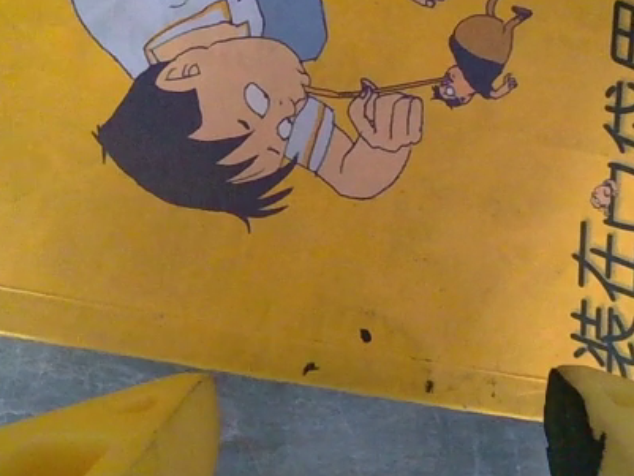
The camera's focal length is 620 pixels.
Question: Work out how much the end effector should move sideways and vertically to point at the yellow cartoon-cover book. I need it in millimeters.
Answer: left: 5 millimeters, then up: 34 millimeters

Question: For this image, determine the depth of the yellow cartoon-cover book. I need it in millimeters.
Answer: 119 millimeters

